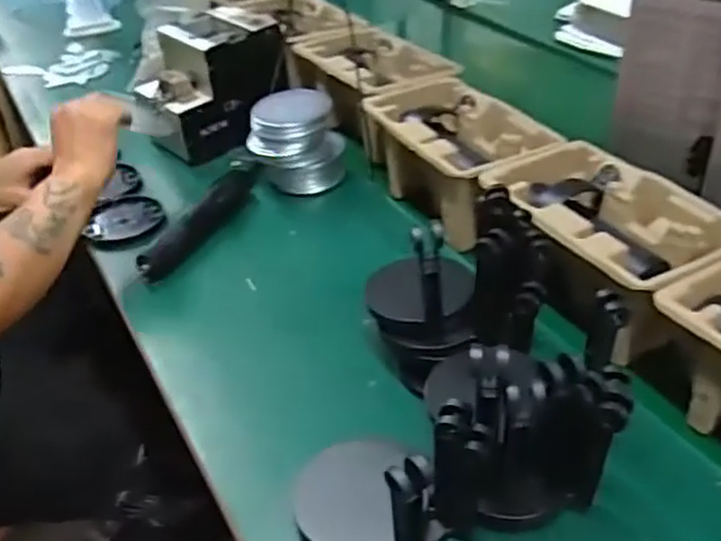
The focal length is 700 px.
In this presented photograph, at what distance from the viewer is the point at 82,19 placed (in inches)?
56.09

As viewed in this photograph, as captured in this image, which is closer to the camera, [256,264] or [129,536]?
[256,264]

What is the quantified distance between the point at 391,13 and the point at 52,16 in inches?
30.47

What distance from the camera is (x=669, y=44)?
2.508 ft

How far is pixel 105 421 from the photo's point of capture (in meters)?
0.88

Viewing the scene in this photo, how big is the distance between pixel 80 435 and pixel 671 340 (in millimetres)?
695

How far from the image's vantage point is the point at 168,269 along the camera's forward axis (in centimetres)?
78.5

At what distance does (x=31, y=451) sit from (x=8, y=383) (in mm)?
87

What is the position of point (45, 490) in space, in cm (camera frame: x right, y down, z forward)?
(-39.0, 27.4, 85.1)

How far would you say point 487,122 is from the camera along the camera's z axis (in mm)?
832

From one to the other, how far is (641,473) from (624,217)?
10.03 inches

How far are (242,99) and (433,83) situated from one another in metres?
0.26

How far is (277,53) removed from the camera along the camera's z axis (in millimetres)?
985

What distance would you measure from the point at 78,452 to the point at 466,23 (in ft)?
3.69

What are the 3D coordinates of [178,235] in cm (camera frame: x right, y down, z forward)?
(-20.1, -3.6, 78.4)

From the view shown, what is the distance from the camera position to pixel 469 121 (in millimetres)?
848

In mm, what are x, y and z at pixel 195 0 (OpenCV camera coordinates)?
(-269, -436, 1194)

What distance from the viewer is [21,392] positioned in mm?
850

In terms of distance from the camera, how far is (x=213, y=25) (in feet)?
3.33
